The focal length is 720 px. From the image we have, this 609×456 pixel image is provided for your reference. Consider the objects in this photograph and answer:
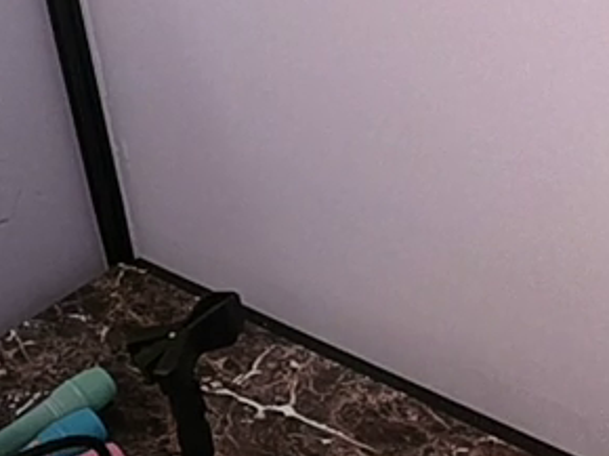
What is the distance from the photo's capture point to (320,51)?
0.636 m

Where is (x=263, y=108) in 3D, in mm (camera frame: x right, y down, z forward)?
(-39, -119, 711)

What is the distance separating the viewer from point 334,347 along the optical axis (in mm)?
774

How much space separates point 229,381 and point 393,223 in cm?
23.7

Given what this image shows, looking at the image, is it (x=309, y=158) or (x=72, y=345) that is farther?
(x=72, y=345)

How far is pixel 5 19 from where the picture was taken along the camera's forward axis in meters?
0.769

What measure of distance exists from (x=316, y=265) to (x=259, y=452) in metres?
0.211

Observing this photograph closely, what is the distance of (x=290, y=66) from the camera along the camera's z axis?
664mm

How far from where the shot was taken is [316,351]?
0.770m

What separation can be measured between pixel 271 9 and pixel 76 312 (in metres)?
0.448

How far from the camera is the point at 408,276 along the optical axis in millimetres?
686

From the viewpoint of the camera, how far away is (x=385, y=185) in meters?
0.658

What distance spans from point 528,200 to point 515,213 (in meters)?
0.017

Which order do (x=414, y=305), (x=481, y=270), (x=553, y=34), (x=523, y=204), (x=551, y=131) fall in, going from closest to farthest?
(x=553, y=34)
(x=551, y=131)
(x=523, y=204)
(x=481, y=270)
(x=414, y=305)

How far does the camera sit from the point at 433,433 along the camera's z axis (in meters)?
0.657

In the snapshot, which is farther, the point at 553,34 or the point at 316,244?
the point at 316,244

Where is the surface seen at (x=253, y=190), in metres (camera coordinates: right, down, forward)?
(-0.055, -0.041, 0.774)

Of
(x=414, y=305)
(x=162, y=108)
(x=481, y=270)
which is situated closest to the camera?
(x=481, y=270)

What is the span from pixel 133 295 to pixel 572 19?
0.618 m

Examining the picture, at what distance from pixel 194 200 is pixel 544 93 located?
46.0 cm

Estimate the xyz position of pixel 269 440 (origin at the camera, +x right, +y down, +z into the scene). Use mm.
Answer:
(-29, 199, 660)

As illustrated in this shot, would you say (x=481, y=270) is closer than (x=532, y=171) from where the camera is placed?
No

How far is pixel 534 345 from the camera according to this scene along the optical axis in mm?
623
